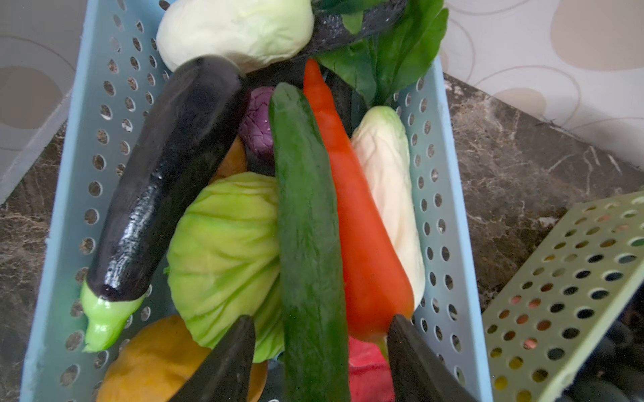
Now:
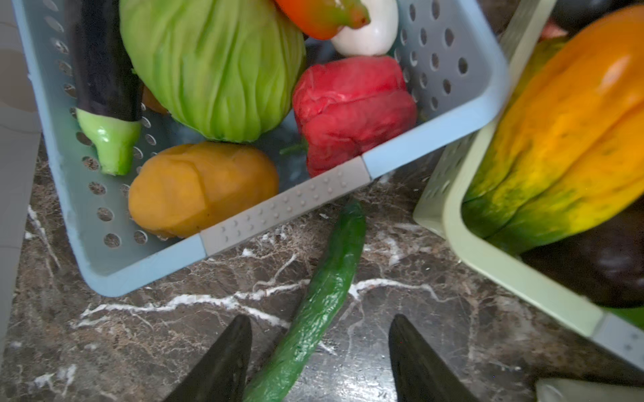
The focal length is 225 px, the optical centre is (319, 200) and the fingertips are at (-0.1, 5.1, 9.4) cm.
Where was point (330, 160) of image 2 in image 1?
out of view
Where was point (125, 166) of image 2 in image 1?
[111, 343]
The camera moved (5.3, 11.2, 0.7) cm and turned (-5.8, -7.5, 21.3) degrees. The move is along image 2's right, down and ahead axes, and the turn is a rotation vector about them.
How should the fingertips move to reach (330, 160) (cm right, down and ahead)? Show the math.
Match in image 1: out of view, so can't triangulate
Depth ~ 12.2 cm
Right of the camera ~ 0.6 cm
Down from the camera ~ -2.0 cm
Offset = (right, down, depth) - fingertips = (0.6, -2.0, 12.2) - (-0.1, 5.1, 9.4) = (0.7, -7.1, 2.8) cm
Is that point where the fingertips would close? no
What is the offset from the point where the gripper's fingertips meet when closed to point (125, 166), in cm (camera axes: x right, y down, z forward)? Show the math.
Match in image 1: (111, 343)
Lens distortion: small
Without the rotation = (111, 343) rotated by (5.8, 7.5, -21.3) degrees = (221, 353)
Parallax in y = 353 - 166 = 187 px
Pixels from centre = 353 - 200 = 153 px
Depth = (focal length * move down - pixels from centre * move ahead) / parallax = (225 * 11.2 - 153 * 0.7) / 187 = (2520 - 107.1) / 187 = 2412.9 / 187 = 12.9 cm
Right of the camera ~ -11.1 cm
Down from the camera ~ -1.8 cm
Offset = (right, down, depth) - fingertips = (-11.1, -1.8, 12.9) - (-0.1, 5.1, 9.4) = (-11.0, -6.9, 3.5) cm
Is that point where the fingertips would close? no
